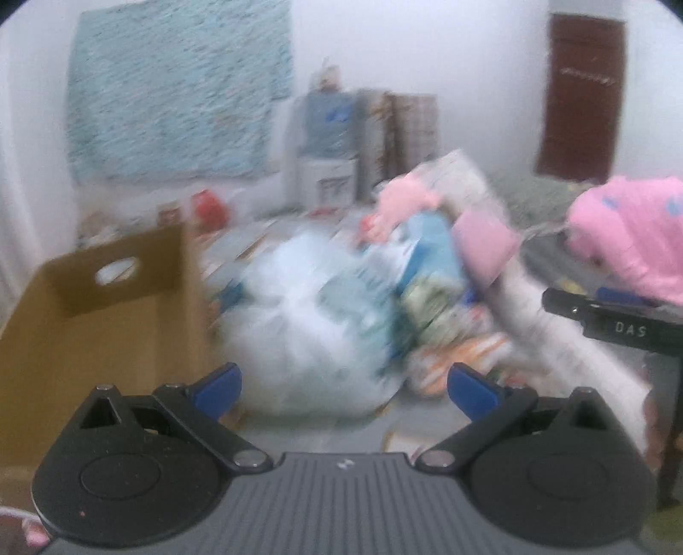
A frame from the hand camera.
the white plastic bag at 316,328 camera range:
28.8 centimetres
the white plastic bag at 316,328 distance from the cardboard box at 86,324:
41.4 centimetres
depth diff pixel 591,155 - pixel 451,324:
150.8 centimetres
foreground pick, pixel 191,205 vs the cardboard box at 86,324:
The cardboard box at 86,324
depth at pixel 362,196:
193.9 centimetres
pixel 414,437 depth estimate:
30.4 centimetres
measured depth of pixel 252,430:
30.0 centimetres
point-to-point distance pixel 191,205–pixel 414,437:
186.8 centimetres
